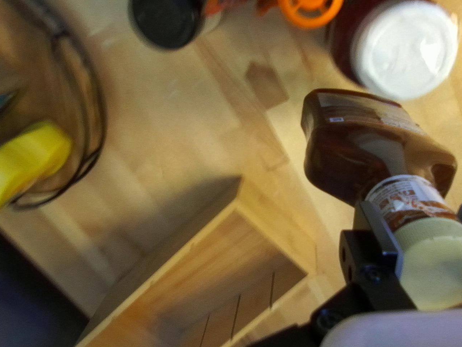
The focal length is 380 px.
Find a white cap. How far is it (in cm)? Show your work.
Pixel: (405, 43)
Edge pixels: (361, 27), (451, 69)
Size in the image = √((451 - 361)² + (69 - 27)²) = 99 px
Physical size ≈ 5.3 cm
Depth = focal length · physical size / size in the image = 380 · 5.3 / 99 = 20.3 cm
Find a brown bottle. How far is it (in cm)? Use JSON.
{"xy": [376, 162], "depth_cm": 17.7}
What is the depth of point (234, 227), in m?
0.446
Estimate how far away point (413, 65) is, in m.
0.202
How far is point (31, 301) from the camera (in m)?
0.653
